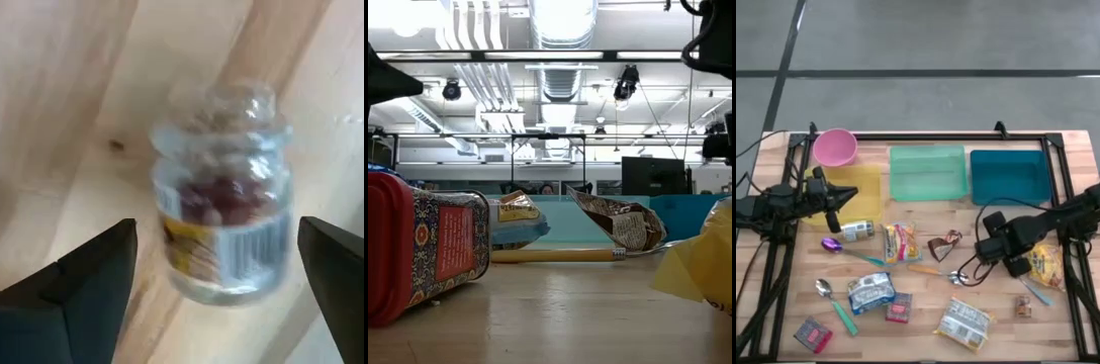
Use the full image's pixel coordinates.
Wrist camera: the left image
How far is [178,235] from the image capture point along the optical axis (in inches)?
3.90

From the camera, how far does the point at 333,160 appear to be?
5.05 inches

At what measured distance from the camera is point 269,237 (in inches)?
3.91

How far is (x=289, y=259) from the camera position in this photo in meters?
0.15

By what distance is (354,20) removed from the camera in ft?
0.35

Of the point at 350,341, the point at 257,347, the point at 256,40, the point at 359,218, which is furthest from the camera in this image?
the point at 257,347

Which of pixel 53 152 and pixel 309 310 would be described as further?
pixel 309 310

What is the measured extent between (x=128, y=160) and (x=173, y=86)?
0.03m

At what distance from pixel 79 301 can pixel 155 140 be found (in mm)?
60

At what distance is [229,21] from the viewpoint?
102 mm

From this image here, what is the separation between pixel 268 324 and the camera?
162 mm

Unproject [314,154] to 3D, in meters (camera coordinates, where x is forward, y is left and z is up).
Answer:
(0.126, -0.052, 0.011)

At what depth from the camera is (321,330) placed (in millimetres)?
170

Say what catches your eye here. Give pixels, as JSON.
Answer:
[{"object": "small clear jar", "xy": [220, 211]}]

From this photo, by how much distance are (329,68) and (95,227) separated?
102 mm

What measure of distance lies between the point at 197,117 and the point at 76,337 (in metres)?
0.07

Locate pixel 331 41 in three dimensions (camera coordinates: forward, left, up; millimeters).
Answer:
(109, -51, 48)

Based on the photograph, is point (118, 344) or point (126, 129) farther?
point (118, 344)
